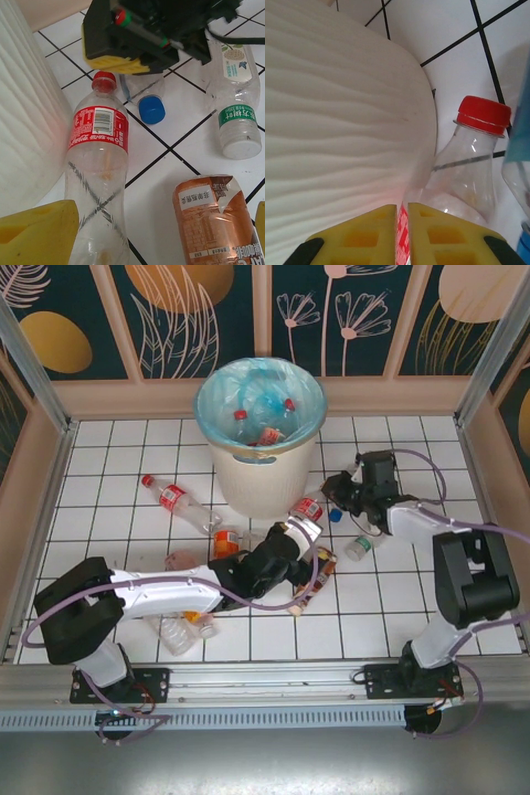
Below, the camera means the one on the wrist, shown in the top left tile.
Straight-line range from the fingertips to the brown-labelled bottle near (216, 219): 8.5 cm.
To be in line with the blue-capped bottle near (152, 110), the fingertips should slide 1.5 cm left.
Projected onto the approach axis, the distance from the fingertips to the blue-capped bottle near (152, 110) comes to 17.4 cm.
